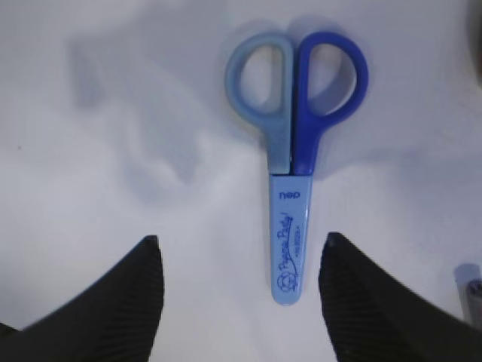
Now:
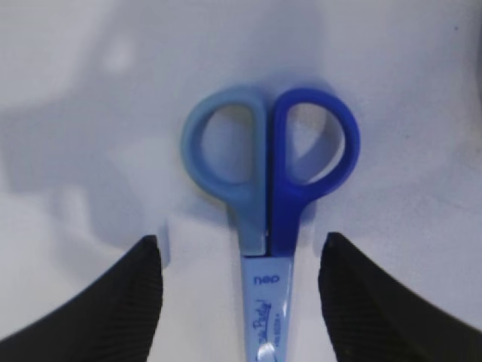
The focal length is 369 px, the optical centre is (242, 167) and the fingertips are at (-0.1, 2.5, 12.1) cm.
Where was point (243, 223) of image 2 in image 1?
[272, 145]
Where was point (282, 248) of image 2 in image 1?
[303, 168]
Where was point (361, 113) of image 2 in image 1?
[371, 56]
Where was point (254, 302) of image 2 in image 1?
[278, 215]
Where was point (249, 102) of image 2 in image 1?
[280, 43]
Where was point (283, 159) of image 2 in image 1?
[306, 93]
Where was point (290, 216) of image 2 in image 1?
[310, 141]
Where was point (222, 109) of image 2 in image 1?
[259, 49]
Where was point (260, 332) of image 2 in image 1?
[283, 242]
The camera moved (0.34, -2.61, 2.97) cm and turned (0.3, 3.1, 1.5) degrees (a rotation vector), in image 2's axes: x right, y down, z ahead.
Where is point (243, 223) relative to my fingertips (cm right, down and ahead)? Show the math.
Match in image 1: (272, 145)
Lens distortion: small
With the camera's turn undone = (272, 145) rotated by (-0.3, -3.1, -1.5) degrees = (251, 146)
Shift in y = 146 - 223 = -77 px
Pixels from centre = 146 - 167 = -21 px
Depth = (focal length * move down - pixels from centre * move ahead) / shift = (369 * (-2.61) - (-21) * 2.97) / (-77) = (-963.09 - (-62.37)) / (-77) = -900.72 / (-77) = 11.7 cm
Right of the camera = (x - centre x) * depth / focal length = (243 - 242) * 11.7 / 369 = 0.0 cm
Down from the camera = (y - centre y) * depth / focal length = (223 - 167) * 11.7 / 369 = 1.8 cm
From the fingertips = (right, down, depth) - fingertips = (0.0, 1.8, 11.7) - (-0.1, 2.5, 12.1) = (0.1, -0.7, -0.4) cm
Between the fingers? yes
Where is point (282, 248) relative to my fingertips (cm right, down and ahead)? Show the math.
Match in image 1: (303, 168)
Lens distortion: small
With the camera's turn undone = (303, 168) rotated by (-0.3, -3.1, -1.5) degrees = (283, 169)
Shift in y = 169 - 248 = -79 px
Pixels from centre = 169 - 167 = 2 px
Depth = (focal length * move down - pixels from centre * move ahead) / shift = (369 * (-2.61) - 2 * 2.97) / (-79) = (-963.09 - 5.94) / (-79) = -969.03 / (-79) = 12.3 cm
Right of the camera = (x - centre x) * depth / focal length = (282 - 242) * 12.3 / 369 = 1.3 cm
Down from the camera = (y - centre y) * depth / focal length = (248 - 167) * 12.3 / 369 = 2.7 cm
From the fingertips = (right, down, depth) - fingertips = (1.3, 2.7, 12.3) - (-0.1, 2.5, 12.1) = (1.4, 0.2, 0.2) cm
Between the fingers? yes
